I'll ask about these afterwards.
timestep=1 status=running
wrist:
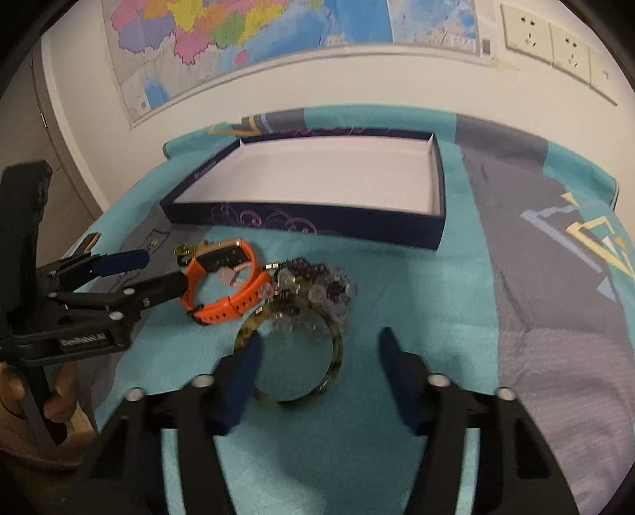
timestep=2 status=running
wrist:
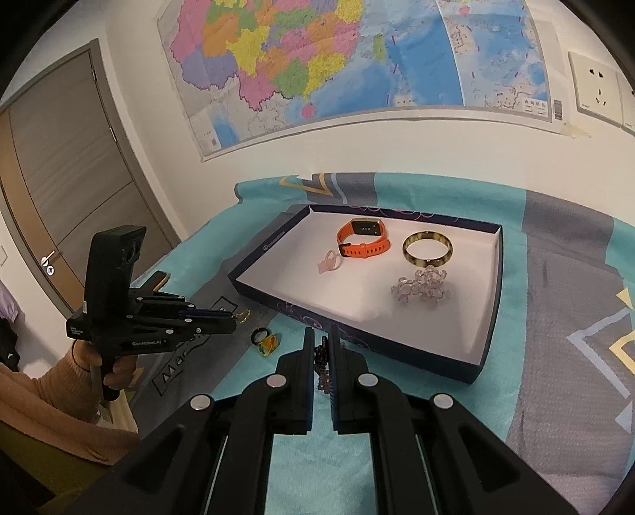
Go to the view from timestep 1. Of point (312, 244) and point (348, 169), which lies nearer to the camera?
It's point (312, 244).

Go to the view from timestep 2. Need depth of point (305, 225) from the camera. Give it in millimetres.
380 millimetres.

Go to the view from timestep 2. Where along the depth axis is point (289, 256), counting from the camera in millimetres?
Somewhere near 342 millimetres.

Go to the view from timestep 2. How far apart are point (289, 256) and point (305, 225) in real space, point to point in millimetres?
68 millimetres

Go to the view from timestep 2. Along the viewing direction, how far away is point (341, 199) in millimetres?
I'd estimate 460 millimetres.

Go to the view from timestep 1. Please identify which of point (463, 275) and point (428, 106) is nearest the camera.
Point (463, 275) is closer to the camera.

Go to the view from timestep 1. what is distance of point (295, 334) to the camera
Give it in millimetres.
Point (295, 334) sits about 141 millimetres away.

